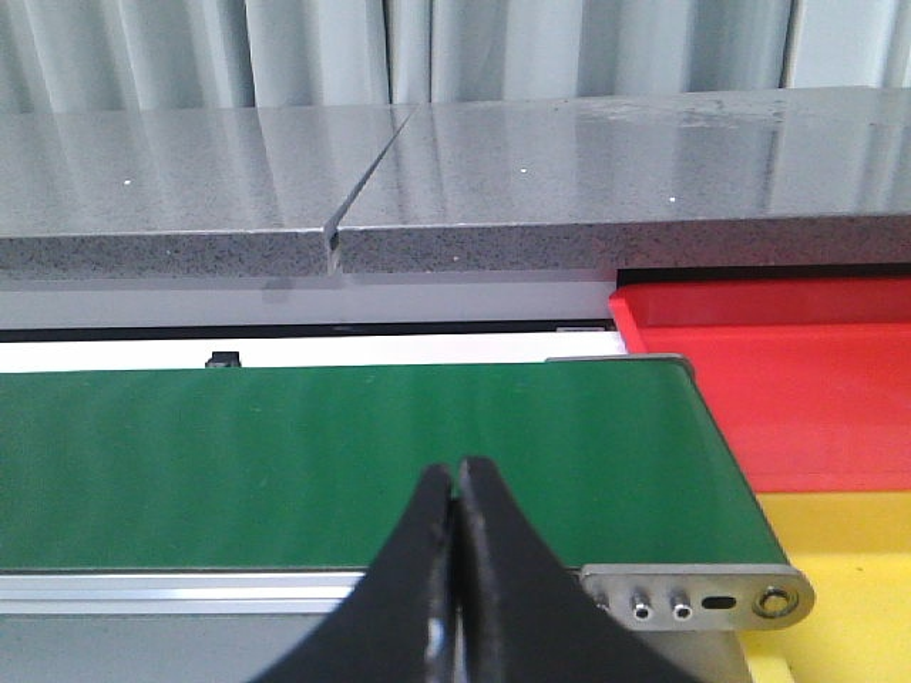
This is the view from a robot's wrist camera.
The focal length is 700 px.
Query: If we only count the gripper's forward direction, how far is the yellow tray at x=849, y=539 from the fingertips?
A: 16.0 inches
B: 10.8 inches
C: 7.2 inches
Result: C
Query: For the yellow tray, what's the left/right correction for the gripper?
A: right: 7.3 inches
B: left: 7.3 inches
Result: A
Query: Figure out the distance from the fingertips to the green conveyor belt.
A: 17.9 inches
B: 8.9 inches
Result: B
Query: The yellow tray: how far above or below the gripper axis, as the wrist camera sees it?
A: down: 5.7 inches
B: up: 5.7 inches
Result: A
